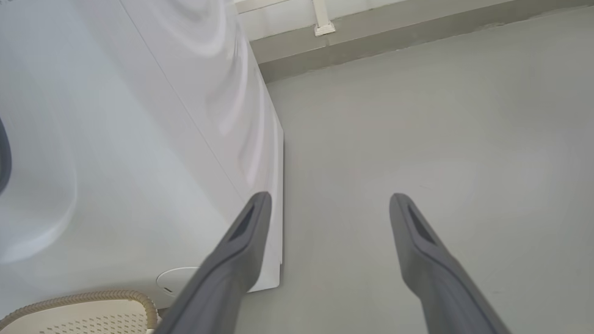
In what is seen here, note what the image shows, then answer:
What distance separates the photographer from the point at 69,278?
437 mm

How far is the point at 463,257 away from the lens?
1.470ft

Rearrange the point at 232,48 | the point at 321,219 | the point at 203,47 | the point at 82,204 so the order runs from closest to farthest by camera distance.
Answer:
1. the point at 82,204
2. the point at 203,47
3. the point at 232,48
4. the point at 321,219

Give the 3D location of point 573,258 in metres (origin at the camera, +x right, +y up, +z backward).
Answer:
(0.405, -0.134, -0.394)

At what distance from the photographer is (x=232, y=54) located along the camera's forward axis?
20.99 inches

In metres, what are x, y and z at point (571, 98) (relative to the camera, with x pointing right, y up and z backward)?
(0.621, 0.158, -0.623)

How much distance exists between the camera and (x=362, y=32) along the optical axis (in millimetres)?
1037

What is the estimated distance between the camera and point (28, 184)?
1.126 feet

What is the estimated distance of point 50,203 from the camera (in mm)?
359

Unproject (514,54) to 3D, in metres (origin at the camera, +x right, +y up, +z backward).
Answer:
(0.618, 0.320, -0.804)

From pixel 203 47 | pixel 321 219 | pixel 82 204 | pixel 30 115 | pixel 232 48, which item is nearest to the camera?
pixel 30 115

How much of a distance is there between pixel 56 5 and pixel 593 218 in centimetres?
68.7

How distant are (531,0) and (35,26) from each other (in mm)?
1237

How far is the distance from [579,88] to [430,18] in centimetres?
50.5

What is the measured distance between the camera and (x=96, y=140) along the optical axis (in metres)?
0.280

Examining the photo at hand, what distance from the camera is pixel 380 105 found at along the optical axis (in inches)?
32.01

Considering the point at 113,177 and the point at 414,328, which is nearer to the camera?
the point at 113,177

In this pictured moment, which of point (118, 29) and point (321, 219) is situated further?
point (321, 219)

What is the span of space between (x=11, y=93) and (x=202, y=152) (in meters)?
0.164

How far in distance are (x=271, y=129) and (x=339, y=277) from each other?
1.184 feet

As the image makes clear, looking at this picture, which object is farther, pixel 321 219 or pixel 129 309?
pixel 321 219

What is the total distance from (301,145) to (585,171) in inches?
23.20

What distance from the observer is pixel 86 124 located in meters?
0.268
